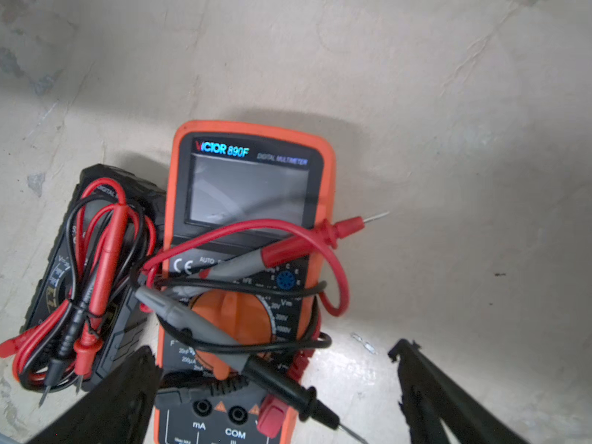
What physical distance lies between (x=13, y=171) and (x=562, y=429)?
1.292 ft

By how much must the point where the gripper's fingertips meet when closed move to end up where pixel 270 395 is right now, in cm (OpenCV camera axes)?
(-0.6, 3.0, 2.7)

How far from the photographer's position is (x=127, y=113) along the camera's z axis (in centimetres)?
17.0

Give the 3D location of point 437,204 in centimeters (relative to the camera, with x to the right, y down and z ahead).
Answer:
(8.4, -1.0, 15.7)

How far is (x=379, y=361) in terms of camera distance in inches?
6.18

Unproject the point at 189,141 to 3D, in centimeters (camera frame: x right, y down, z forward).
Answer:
(-5.3, -3.7, 12.0)

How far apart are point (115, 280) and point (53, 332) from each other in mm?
37

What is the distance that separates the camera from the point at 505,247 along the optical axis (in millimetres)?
154

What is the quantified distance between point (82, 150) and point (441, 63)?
0.25 metres

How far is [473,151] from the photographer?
156mm

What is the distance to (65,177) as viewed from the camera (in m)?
0.17

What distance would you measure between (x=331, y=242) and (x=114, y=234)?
11.0cm

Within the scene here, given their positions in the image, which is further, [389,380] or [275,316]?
[389,380]

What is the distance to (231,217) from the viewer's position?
0.12m

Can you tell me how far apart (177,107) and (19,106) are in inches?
5.24

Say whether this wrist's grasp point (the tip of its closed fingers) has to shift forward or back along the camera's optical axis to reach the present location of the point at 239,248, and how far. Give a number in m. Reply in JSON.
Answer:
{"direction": "forward", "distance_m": 0.023}

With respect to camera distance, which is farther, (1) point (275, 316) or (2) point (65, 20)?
(2) point (65, 20)

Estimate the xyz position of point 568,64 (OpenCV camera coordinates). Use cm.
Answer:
(15.4, -8.4, 15.4)

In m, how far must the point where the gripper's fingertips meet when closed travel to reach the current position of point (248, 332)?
0.03

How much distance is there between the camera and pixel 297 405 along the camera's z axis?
105 millimetres

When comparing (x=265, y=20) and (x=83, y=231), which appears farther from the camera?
(x=265, y=20)

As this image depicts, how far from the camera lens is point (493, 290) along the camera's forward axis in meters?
0.15

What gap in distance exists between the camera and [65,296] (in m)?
0.13

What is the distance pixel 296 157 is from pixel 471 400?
0.323 ft

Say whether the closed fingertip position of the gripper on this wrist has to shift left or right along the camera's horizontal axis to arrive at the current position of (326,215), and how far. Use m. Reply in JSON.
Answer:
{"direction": "right", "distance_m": 0.021}
